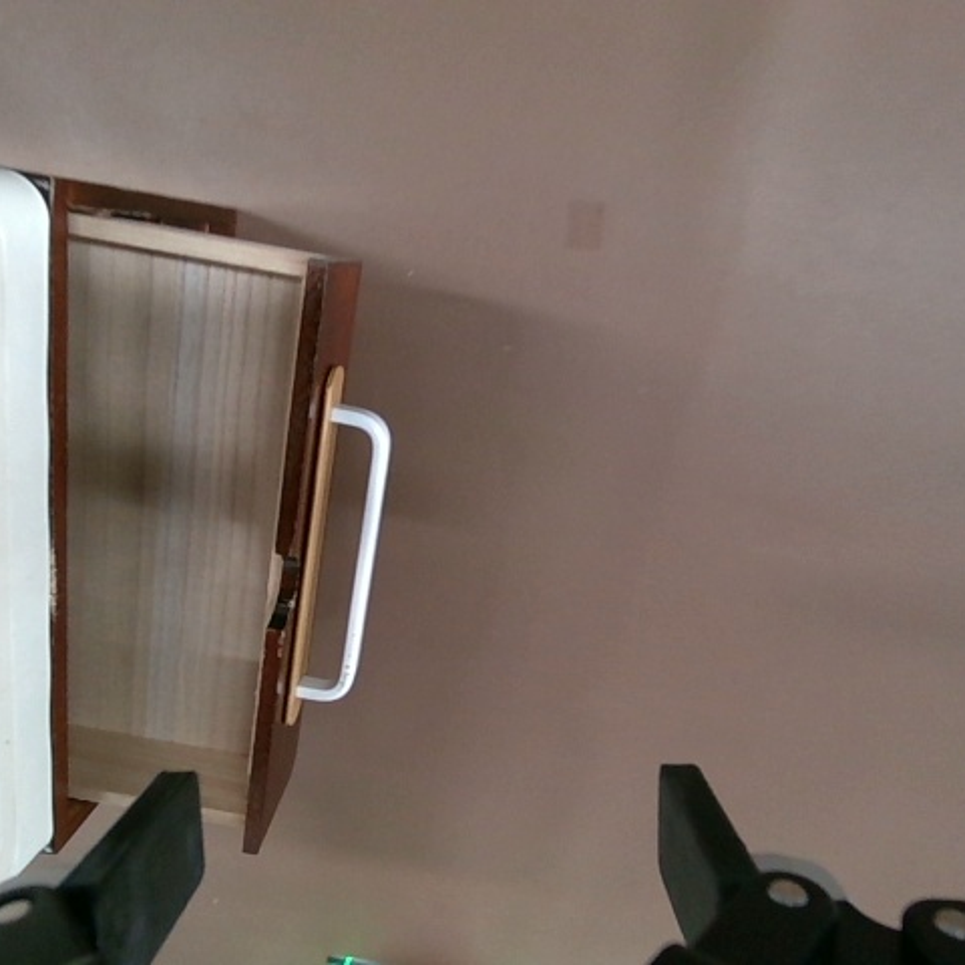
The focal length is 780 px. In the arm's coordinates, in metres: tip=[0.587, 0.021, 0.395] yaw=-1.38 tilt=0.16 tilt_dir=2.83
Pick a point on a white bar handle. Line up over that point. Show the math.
White bar handle: pixel (312, 688)
Going straight down, the gripper lands at: (504, 397)
Gap right in the picture: about -0.102 m
Gap up in the picture: about -0.136 m
Picture right, in the arm's axes = (cos(yaw), sin(yaw)) = (cos(-1.38), sin(-1.38)) = (0.190, -0.982)
Picture up, in the arm's axes = (-sin(yaw), cos(yaw)) = (0.982, 0.190)
Move = gap right * picture right + gap up * picture up = -0.102 * (0.190, -0.982) + (-0.136) * (0.982, 0.190) = (-0.153, 0.074) m
Goal = tip + move = (0.587, 0.021) + (-0.153, 0.074) = (0.434, 0.095) m
Distance to move = sqrt((-0.153)^2 + 0.074^2) = 0.170 m
Lined up before moving (within 0.02 m)? 0.170 >= 0.02, so no
